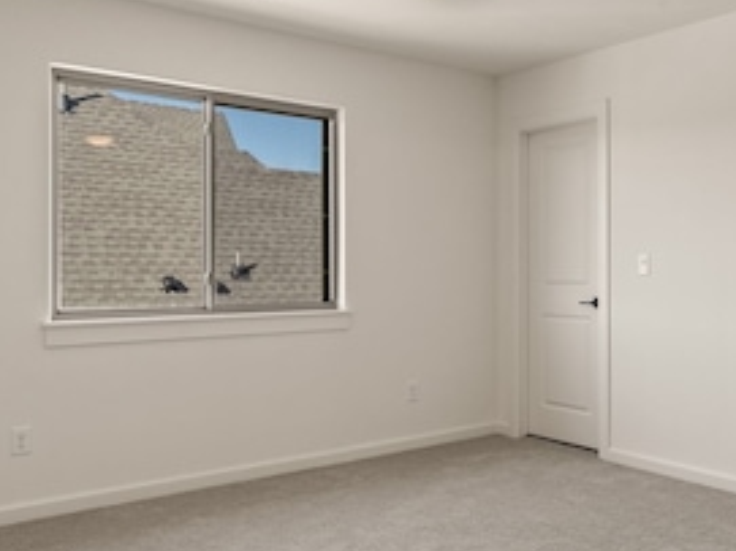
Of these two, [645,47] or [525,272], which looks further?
[525,272]

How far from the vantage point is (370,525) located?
3630 mm

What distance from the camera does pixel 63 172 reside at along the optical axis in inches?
166

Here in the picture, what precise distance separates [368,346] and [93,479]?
164 centimetres

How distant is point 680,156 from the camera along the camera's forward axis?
4191 millimetres

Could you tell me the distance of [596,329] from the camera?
15.8 feet

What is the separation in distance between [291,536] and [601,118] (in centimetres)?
292

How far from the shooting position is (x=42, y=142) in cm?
404

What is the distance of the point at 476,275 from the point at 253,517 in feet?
7.55

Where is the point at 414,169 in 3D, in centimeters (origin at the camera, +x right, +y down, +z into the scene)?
(32, -68, 516)

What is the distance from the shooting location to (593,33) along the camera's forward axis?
14.3 feet

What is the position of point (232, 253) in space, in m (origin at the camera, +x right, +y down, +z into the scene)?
(-0.72, -0.12, 4.69)

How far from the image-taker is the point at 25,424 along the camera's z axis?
13.1 ft

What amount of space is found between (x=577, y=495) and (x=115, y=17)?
10.9 ft

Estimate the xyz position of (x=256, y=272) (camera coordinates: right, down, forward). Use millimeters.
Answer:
(-600, -14, 4779)

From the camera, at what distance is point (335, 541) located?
3.45 m

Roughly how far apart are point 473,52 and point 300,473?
2.71m

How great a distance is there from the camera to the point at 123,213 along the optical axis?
172 inches

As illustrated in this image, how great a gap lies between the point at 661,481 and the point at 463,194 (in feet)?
7.48

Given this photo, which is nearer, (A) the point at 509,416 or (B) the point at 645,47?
(B) the point at 645,47
